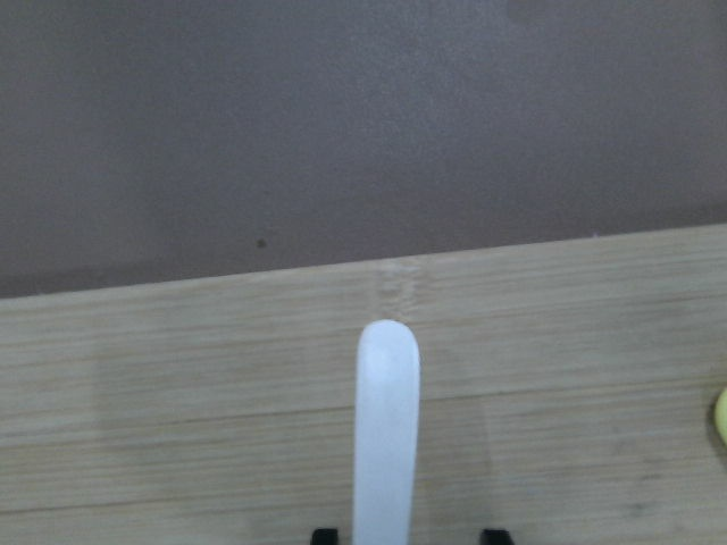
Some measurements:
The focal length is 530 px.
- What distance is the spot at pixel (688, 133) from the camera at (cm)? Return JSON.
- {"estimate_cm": 16.6}
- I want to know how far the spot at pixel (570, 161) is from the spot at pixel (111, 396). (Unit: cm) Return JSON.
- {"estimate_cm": 15.9}
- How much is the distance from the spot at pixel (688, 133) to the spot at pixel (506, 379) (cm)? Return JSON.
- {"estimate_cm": 9.8}
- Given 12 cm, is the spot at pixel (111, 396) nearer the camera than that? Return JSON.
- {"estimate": false}
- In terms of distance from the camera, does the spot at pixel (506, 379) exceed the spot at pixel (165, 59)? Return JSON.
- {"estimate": false}
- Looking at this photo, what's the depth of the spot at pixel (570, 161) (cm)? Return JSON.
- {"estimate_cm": 16.7}
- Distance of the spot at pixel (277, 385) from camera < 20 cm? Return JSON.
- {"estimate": true}
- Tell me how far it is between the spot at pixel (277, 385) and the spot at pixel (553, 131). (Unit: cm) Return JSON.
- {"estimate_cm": 11.7}
